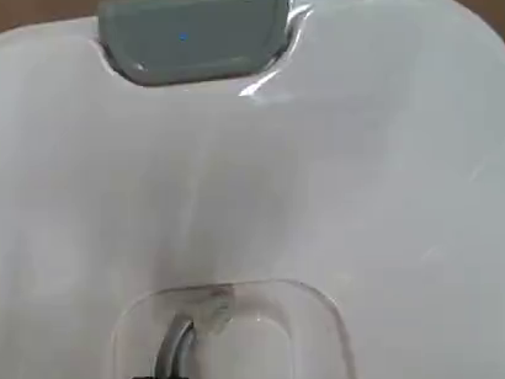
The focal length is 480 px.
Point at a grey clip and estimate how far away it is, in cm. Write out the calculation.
Location: (211, 32)
Edge pixels: (106, 47), (286, 21)
Size in pixels = sqrt((286 - 106)^2 + (47 - 21)^2) = 182 px
Actual size: about 6.0 cm
Depth = focal length * actual size / size in pixels = 480 * 6.0 / 182 = 15.8 cm
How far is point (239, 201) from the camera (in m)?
0.170
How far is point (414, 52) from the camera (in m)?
0.160
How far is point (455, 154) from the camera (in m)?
0.170
